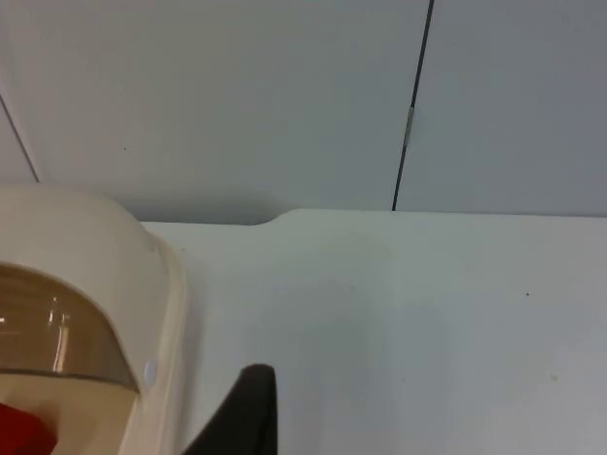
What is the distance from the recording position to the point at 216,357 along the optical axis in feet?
1.764

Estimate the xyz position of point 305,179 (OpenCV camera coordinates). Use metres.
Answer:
(0.003, -0.052, 0.639)

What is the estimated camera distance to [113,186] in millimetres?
662

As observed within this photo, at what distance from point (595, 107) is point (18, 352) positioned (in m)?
0.514

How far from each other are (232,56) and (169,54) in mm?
55

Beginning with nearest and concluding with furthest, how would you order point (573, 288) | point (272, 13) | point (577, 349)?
1. point (272, 13)
2. point (577, 349)
3. point (573, 288)

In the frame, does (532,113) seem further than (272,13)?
Yes

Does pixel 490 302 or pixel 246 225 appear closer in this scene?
pixel 490 302

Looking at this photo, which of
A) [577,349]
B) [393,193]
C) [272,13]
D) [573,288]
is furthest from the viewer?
[393,193]

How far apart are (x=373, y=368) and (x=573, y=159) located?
0.294 meters

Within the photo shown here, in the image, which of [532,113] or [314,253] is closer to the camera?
[532,113]

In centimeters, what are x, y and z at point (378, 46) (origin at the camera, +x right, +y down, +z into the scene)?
(6.4, -15.4, 51.2)

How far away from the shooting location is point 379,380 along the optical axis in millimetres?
523

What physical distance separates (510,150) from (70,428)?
0.479 m

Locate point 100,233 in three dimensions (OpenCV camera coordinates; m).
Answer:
(-0.118, 0.004, 0.346)

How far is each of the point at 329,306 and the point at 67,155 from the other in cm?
31.7

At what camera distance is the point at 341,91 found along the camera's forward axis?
550 mm

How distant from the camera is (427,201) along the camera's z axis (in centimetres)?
65.7

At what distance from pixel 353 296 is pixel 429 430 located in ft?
0.486

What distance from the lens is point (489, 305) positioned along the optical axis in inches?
22.84

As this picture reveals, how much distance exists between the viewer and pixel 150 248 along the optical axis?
0.406 metres

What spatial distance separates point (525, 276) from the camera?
0.605m

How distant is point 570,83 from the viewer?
0.534 metres
